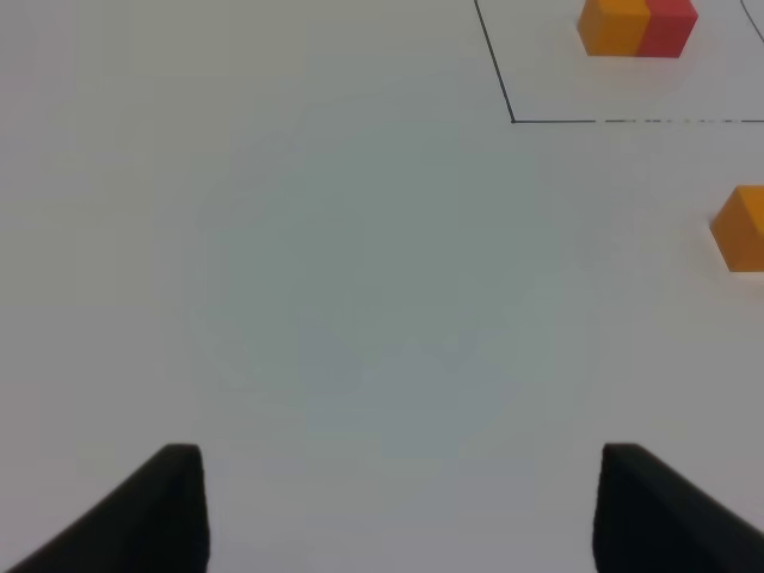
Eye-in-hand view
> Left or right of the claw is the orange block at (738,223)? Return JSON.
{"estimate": "right"}
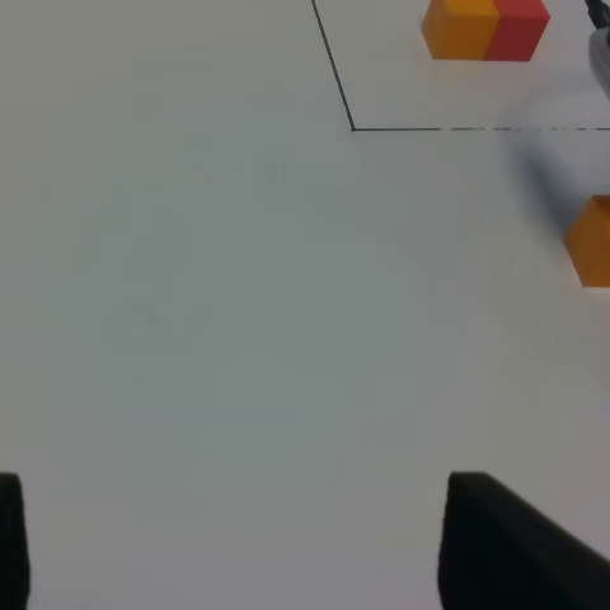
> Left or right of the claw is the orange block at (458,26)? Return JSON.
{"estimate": "right"}
